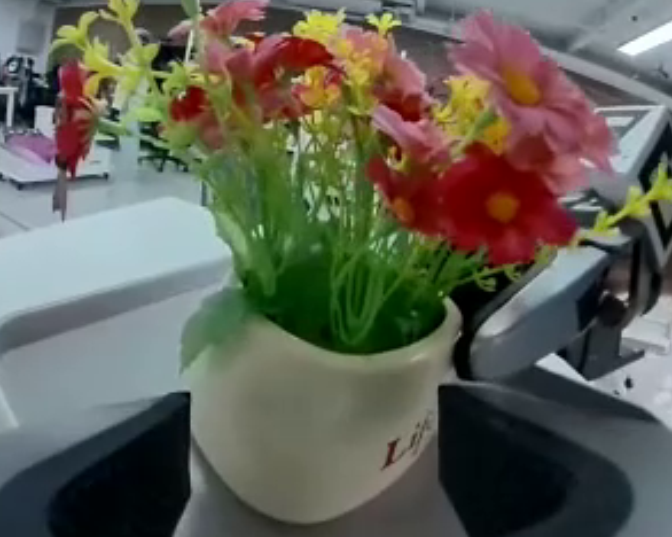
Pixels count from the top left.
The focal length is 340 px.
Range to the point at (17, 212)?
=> 1.9 m.
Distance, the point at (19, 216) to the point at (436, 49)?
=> 4.7 m.
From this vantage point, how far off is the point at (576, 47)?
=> 3.2 m.
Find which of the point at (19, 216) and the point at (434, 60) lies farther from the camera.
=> The point at (434, 60).
